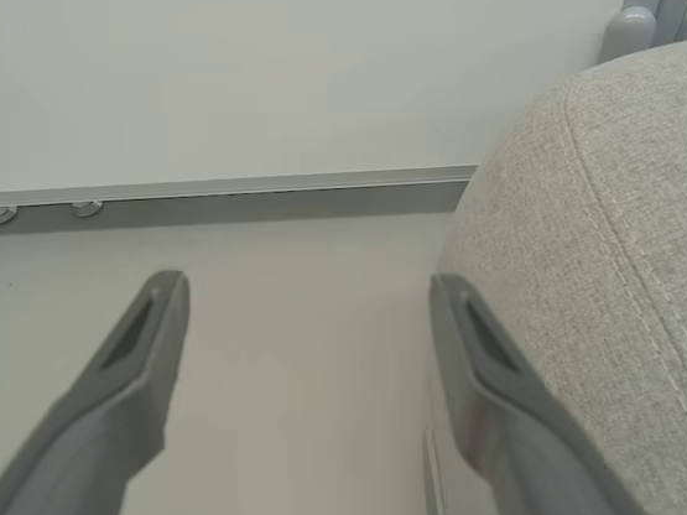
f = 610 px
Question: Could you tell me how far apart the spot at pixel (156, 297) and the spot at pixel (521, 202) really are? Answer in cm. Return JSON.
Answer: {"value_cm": 19.1}

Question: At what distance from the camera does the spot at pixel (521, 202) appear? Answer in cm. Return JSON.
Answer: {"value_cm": 25.5}

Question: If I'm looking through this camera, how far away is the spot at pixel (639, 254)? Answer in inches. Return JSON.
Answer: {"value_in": 7.9}

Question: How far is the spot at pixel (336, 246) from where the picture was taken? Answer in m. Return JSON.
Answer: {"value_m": 0.651}

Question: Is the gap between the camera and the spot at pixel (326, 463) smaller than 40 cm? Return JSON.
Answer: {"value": false}

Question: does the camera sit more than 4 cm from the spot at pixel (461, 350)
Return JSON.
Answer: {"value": true}

